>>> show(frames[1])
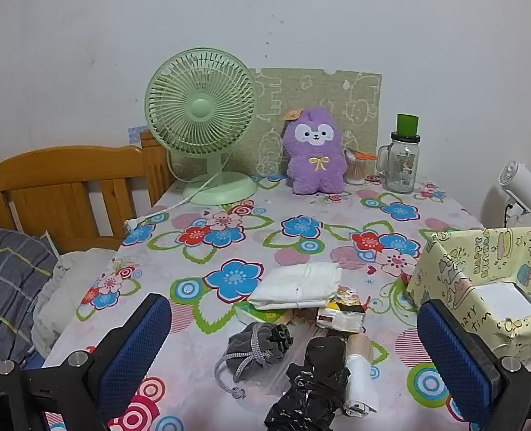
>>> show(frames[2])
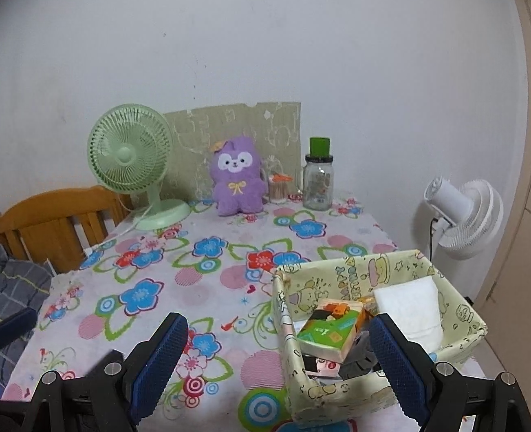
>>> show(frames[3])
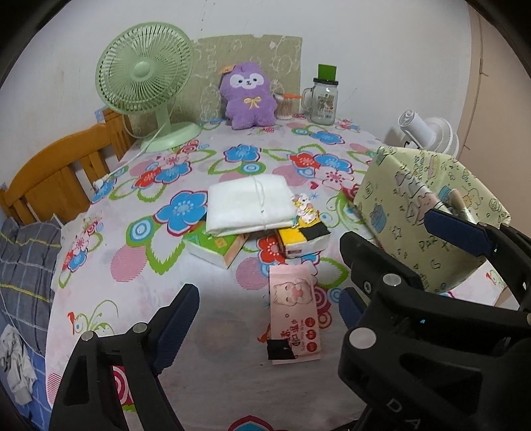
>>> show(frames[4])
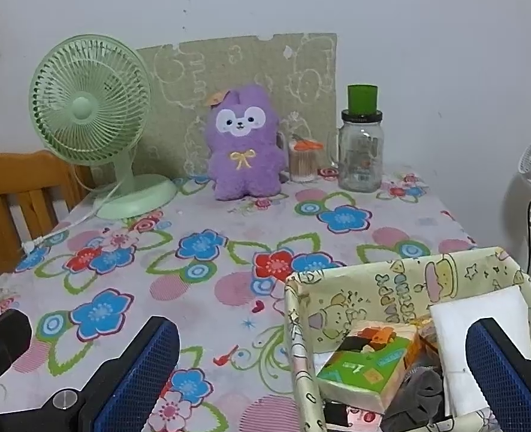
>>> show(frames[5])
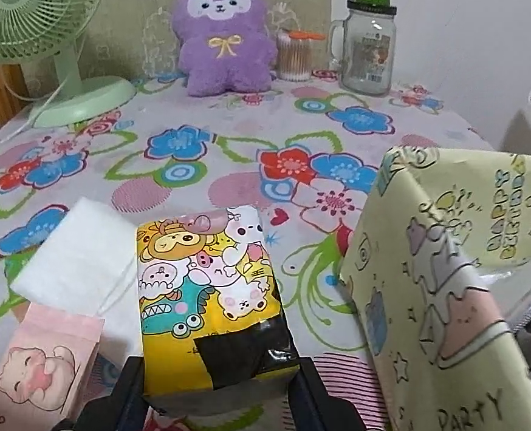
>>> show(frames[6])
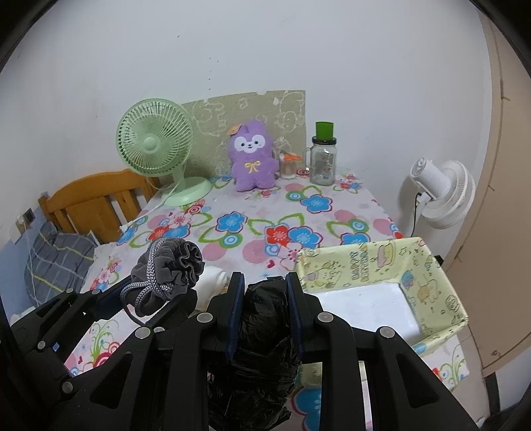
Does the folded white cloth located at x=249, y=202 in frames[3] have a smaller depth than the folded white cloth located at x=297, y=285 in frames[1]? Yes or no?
yes
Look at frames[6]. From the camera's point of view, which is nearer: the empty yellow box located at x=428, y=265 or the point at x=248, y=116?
the empty yellow box located at x=428, y=265
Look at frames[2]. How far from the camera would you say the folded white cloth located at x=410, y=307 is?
0.206 m
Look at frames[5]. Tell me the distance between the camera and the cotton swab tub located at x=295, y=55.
0.547 m
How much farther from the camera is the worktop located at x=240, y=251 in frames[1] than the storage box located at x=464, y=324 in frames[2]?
0.290 m
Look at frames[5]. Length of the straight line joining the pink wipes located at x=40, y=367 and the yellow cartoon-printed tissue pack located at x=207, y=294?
0.072 m
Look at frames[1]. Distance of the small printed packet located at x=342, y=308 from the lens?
0.286 m
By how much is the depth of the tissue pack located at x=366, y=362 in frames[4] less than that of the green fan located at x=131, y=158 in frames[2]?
0.254 m
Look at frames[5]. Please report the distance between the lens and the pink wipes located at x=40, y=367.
0.114 m
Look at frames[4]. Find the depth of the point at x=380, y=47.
0.667 m
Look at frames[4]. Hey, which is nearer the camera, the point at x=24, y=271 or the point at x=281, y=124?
the point at x=24, y=271
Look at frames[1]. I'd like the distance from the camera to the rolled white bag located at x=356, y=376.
0.231 m
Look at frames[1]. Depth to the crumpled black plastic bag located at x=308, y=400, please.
0.201 m
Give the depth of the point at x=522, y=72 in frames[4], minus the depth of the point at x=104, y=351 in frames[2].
0.383 m
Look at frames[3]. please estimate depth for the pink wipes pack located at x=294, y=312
0.164 m
